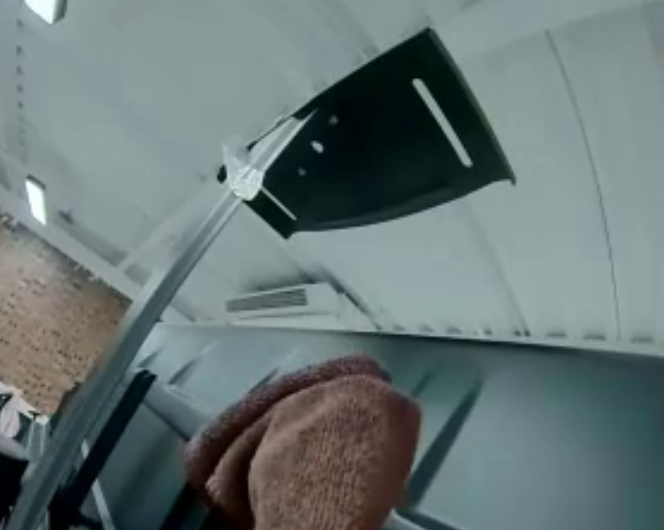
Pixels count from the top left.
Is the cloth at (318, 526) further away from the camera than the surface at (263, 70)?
No.
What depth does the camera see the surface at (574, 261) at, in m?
1.506 m.
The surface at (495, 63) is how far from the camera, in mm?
1128 mm.
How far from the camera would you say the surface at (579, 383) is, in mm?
138 mm.
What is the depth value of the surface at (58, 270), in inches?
144.6 in.
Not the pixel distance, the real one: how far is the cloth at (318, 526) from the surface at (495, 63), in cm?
139.3 cm.
